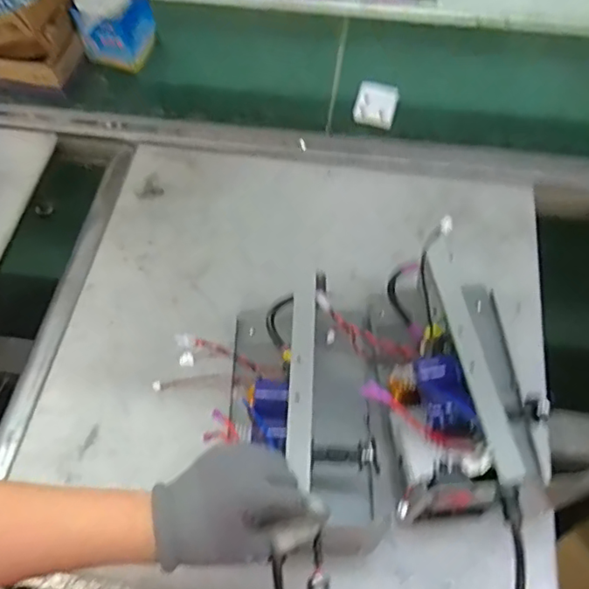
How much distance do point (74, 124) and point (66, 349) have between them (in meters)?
0.392

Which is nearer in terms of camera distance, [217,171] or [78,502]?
[78,502]

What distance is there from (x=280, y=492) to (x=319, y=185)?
50.6 centimetres

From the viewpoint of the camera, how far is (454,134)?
0.882 m

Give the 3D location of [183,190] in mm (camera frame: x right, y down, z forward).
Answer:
(-159, -147, 833)

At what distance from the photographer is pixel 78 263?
2.628ft

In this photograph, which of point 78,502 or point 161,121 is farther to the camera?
point 161,121

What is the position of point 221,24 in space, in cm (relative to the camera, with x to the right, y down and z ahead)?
(-13.3, -49.3, 106.7)

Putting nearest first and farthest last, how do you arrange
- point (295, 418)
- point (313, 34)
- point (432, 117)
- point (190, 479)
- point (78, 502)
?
point (78, 502) → point (190, 479) → point (295, 418) → point (432, 117) → point (313, 34)

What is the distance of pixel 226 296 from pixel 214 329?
52 millimetres

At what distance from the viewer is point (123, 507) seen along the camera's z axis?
421 mm

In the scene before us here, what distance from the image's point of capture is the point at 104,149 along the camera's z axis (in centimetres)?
91.8

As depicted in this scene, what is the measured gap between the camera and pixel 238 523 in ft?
1.340

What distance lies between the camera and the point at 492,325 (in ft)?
2.326

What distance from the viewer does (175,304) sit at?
0.759m

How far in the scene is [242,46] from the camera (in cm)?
105.8

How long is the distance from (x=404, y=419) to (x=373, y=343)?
9.4 cm

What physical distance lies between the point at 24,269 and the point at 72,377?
120.4cm

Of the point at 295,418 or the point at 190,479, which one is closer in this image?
the point at 190,479

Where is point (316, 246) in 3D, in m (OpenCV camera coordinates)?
(0.030, -0.064, 0.792)

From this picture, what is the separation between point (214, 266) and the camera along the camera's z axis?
792 mm

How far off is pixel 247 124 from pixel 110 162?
219 mm

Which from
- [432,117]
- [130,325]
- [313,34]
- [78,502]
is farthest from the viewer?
[313,34]
